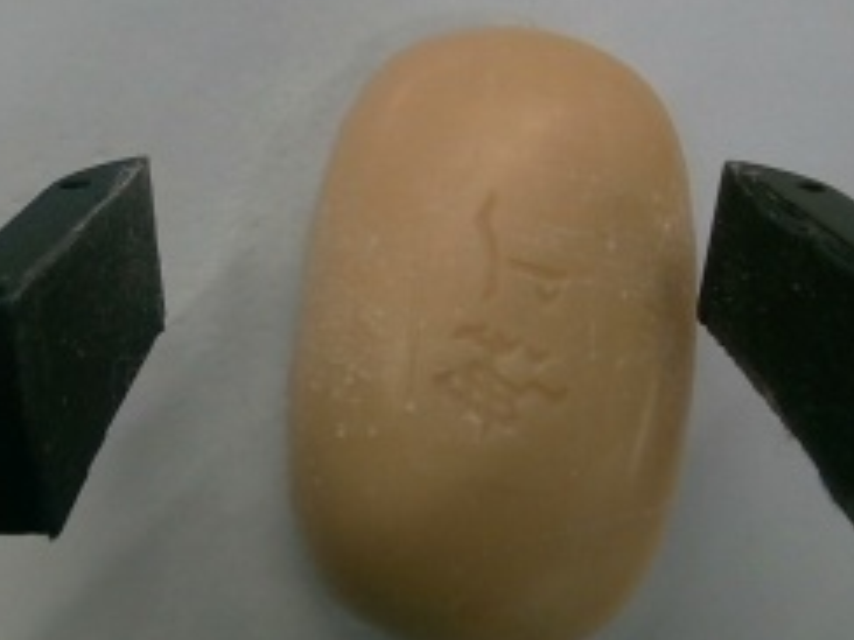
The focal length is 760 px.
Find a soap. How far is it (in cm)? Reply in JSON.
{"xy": [495, 354], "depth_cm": 8.3}
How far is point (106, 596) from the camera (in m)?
0.120
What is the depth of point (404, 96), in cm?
9.6
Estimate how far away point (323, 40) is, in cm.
13.9
